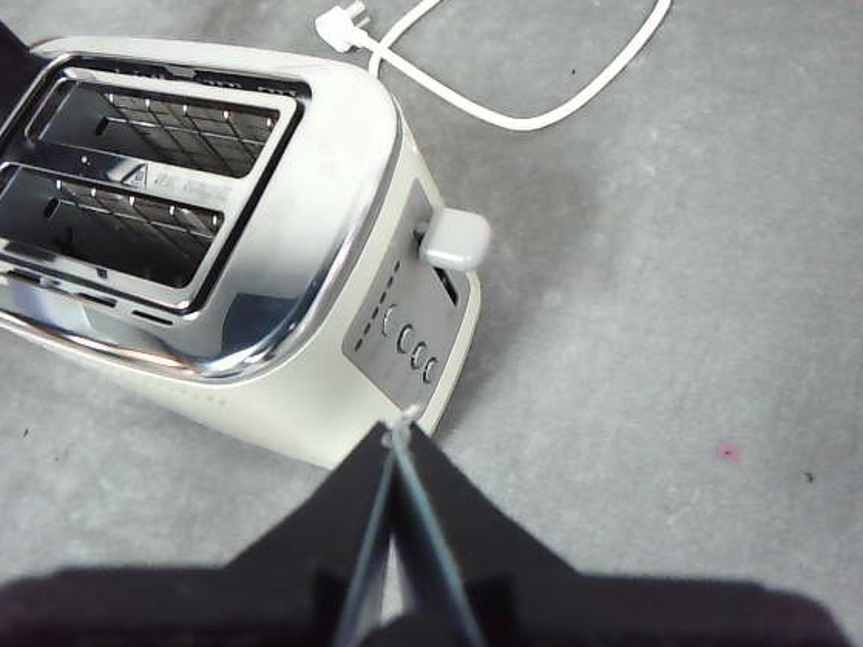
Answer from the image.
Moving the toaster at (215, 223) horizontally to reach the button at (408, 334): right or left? Right
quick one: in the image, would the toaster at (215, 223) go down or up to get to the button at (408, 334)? Down
